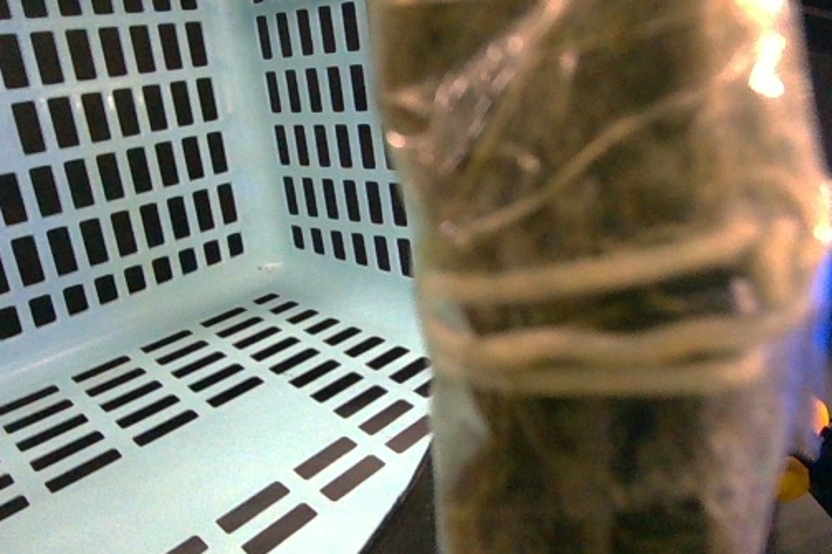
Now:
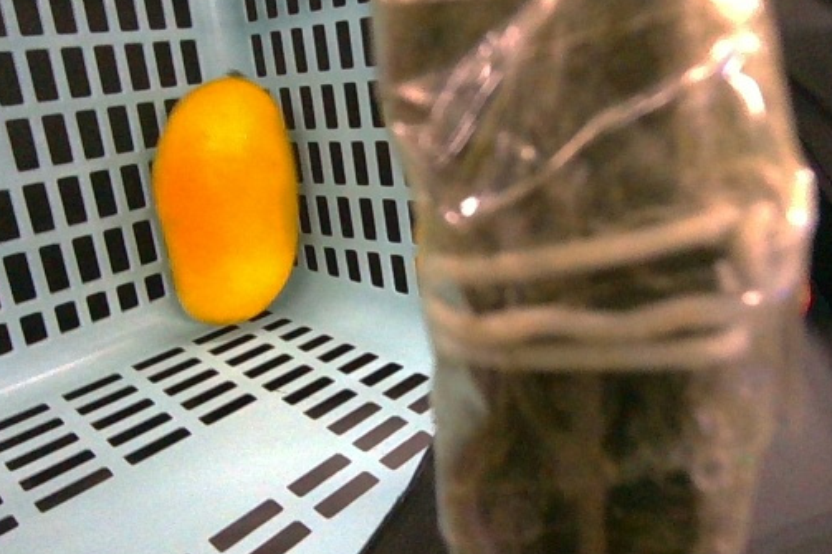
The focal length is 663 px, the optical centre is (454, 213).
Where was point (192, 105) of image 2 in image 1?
moved
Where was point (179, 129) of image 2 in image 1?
moved
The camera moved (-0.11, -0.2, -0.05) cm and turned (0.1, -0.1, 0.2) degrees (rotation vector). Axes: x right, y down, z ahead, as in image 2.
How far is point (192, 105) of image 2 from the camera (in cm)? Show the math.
In image 1: it moved, so can't triangulate
Depth ≈ 28.7 cm
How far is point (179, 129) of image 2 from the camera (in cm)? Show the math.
In image 1: it moved, so can't triangulate
Depth ≈ 28.2 cm
